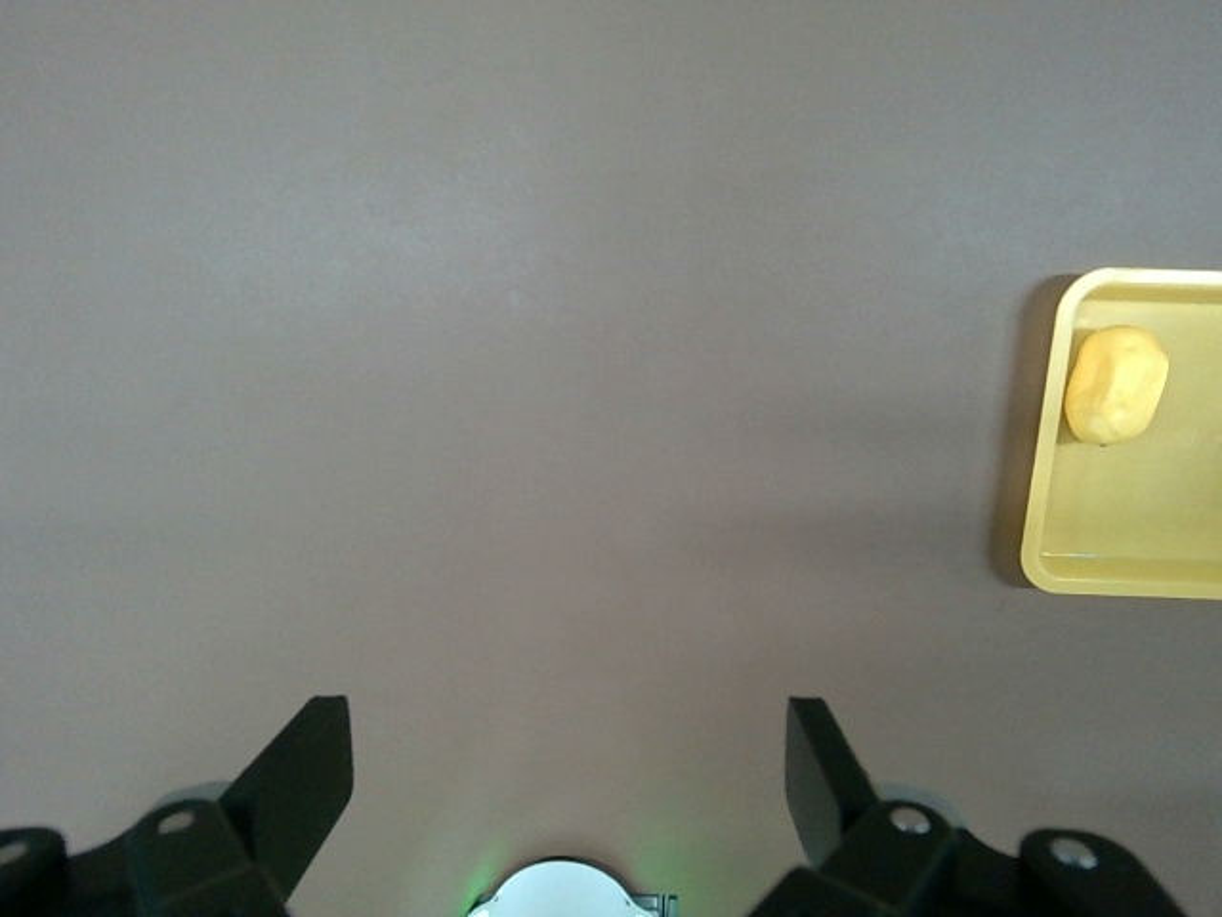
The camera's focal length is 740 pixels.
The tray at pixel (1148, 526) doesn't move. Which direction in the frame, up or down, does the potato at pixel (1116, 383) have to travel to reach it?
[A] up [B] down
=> [B]
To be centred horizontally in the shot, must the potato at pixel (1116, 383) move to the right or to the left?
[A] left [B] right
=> [A]
